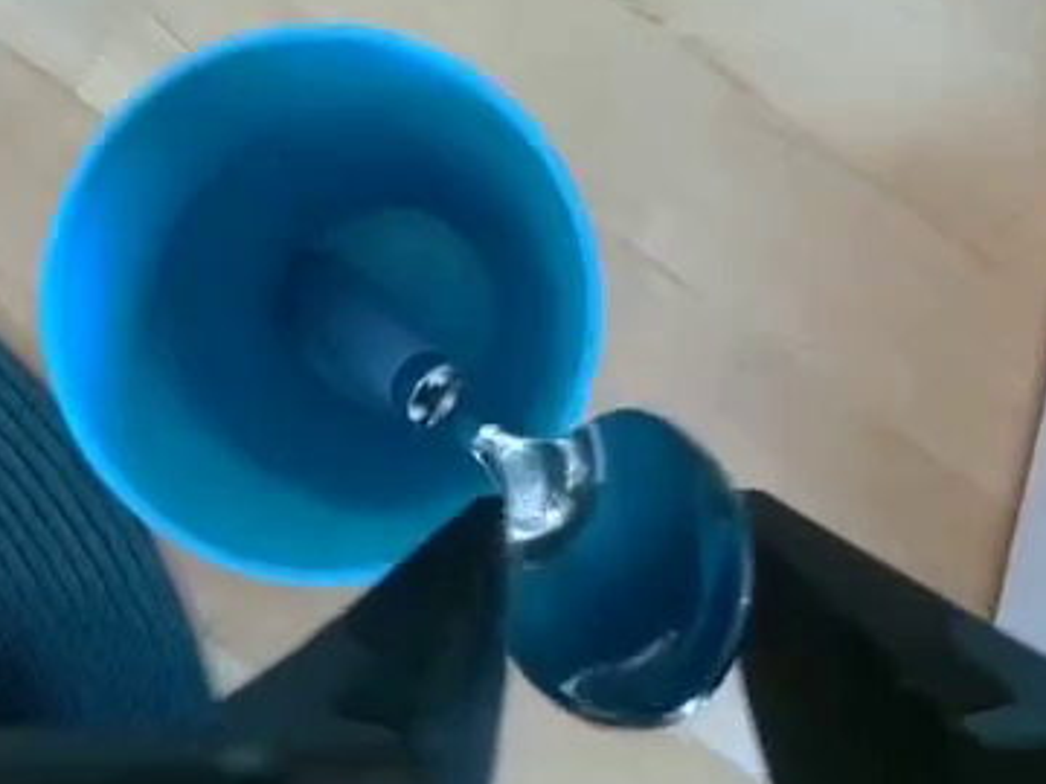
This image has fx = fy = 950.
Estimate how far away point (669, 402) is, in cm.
23.6
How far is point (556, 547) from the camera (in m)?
0.100
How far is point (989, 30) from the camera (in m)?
0.231
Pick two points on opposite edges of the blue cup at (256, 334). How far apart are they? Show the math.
Physical size ≈ 7.9 cm
Edges: (94, 462), (531, 120)
Size in the image = √((531 − 94)² + (462 − 120)²) = 555 px
